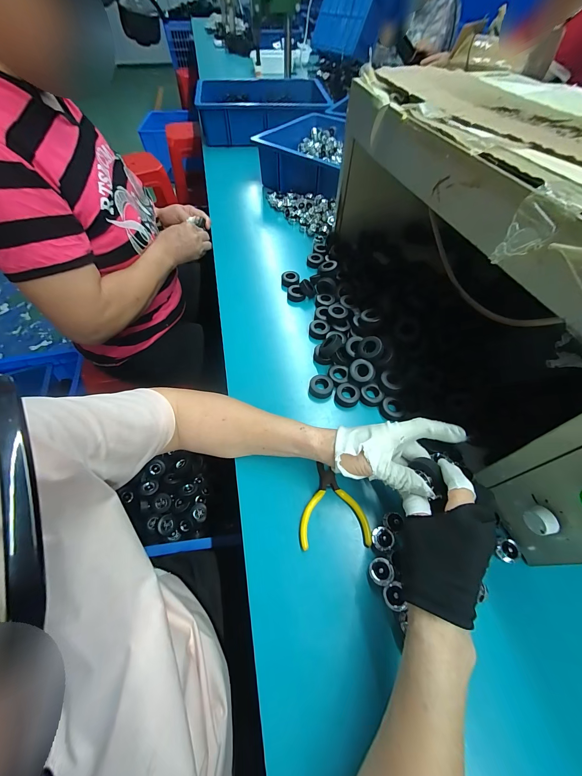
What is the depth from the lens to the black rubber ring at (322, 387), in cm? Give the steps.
Opposite edges: (320, 374), (321, 400)
Real span parallel to the image plane ≈ 4.0 cm
Span in the image = √((321 - 320)² + (400 - 374)²) = 26 px
Focal length ≈ 280 px
Depth = focal length · real span / span in the image = 280 · 4.0 / 26 = 43.1 cm
